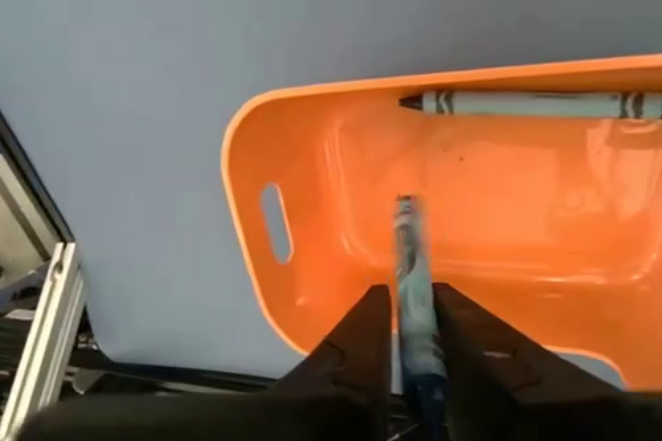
Avoiding the orange tray @ (587, 207): gripper up or down in frame? down
Horizontally in the frame, is the orange tray @ (587, 207) to the right or left of the hand? right
would the gripper's fingertips end up short of the blue-grey crayon @ (634, 105) after going 22mm forward? Return a boolean. true
Which way in the frame, right or left, does the blue-grey crayon @ (634, 105) need to be nudged to align with the gripper? left
Using the blue-grey crayon @ (634, 105) as the origin, is the orange tray @ (587, 207) up or down along the image's vertical axis? down
